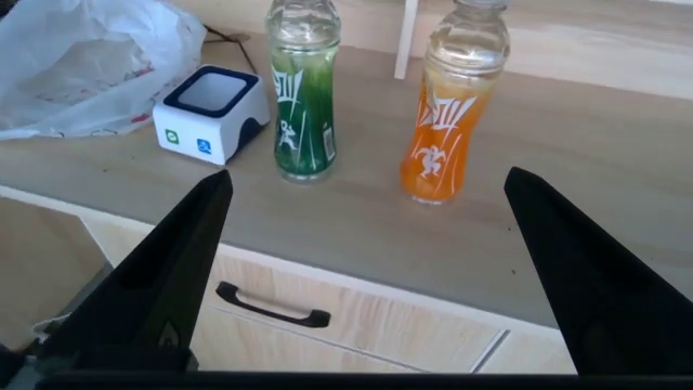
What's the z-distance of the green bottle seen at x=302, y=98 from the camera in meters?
0.334
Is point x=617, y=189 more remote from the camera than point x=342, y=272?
yep
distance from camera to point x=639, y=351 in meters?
0.070
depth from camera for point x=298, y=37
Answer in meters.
0.295
